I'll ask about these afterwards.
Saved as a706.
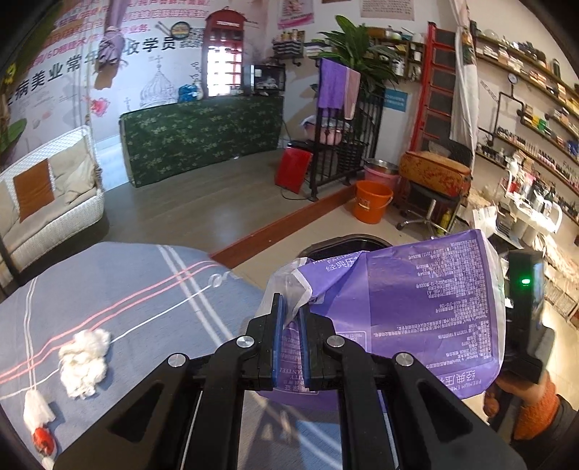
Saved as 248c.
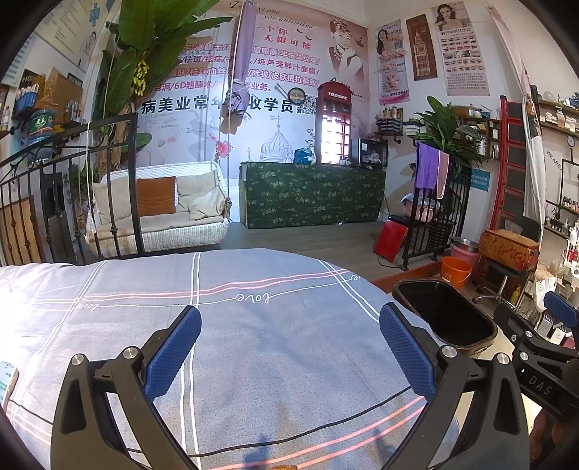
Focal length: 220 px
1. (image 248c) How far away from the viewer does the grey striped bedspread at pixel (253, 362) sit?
10.0 in
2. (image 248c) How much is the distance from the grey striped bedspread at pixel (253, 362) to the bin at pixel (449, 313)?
21.4 in
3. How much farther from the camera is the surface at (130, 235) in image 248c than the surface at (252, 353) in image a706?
42.8 in
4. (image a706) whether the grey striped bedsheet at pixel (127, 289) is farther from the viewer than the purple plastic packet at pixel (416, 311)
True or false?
true
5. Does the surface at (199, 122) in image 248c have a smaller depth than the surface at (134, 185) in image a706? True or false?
false
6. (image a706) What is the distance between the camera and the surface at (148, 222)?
48.5 in
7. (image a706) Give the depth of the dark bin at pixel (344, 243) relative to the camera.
16.3 in
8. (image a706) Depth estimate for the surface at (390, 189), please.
61.6 in
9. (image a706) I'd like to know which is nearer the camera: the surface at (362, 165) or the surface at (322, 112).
the surface at (322, 112)
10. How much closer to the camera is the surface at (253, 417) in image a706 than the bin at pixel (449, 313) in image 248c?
13.8 in
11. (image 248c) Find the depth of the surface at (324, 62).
92.0 in
